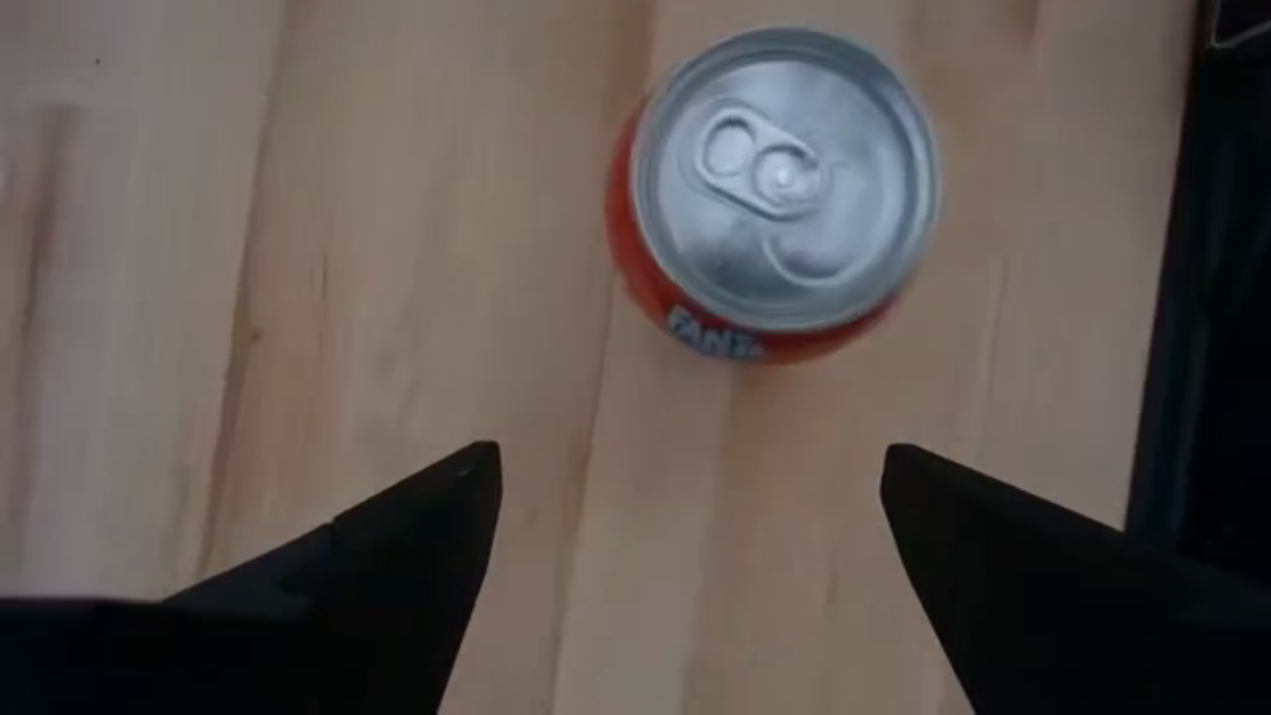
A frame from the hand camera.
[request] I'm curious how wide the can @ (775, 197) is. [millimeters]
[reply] Around 63 mm
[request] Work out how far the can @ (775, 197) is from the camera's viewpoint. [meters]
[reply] Around 0.116 m
